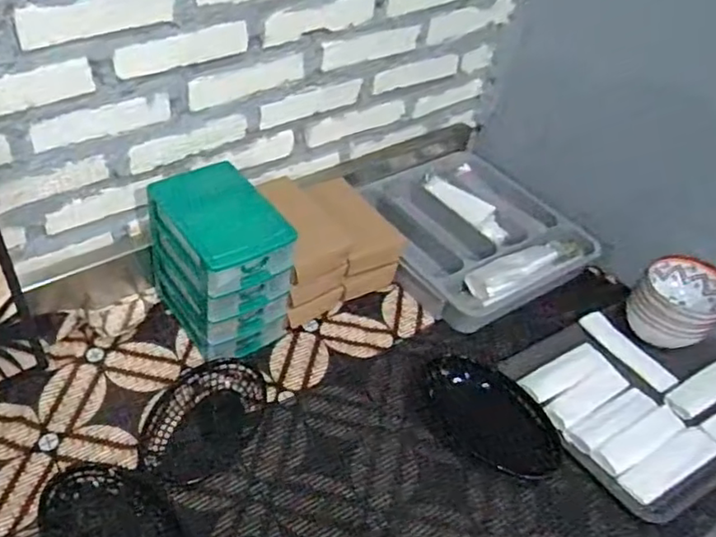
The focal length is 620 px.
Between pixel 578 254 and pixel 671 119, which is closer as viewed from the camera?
pixel 578 254

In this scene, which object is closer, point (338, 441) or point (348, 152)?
point (338, 441)

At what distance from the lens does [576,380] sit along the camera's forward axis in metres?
0.93

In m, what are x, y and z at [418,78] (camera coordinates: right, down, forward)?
(0.091, -0.313, 1.111)

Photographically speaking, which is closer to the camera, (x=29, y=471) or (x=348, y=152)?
(x=29, y=471)

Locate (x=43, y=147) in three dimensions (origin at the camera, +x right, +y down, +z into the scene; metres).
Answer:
(-0.392, -0.151, 0.735)

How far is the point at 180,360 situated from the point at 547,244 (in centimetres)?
64.9

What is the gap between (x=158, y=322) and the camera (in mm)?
903

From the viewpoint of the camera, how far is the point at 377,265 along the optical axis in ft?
3.40

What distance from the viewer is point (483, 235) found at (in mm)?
1098

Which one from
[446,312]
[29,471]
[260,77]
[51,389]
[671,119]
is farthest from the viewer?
[671,119]

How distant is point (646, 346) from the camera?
3.311 ft

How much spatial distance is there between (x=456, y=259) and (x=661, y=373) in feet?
1.11

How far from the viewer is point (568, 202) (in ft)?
5.38

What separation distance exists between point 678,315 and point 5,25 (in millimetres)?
942

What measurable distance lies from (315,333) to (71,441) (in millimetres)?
392

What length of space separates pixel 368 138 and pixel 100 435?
0.67 m

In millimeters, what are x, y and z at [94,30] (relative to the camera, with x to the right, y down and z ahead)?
(-304, -271, 702)

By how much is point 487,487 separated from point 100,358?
0.56 metres

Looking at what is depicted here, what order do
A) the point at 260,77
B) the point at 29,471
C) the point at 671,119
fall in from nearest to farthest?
the point at 29,471
the point at 260,77
the point at 671,119

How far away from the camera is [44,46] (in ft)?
2.21

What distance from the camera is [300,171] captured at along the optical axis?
3.460ft

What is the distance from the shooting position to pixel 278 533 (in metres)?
0.70
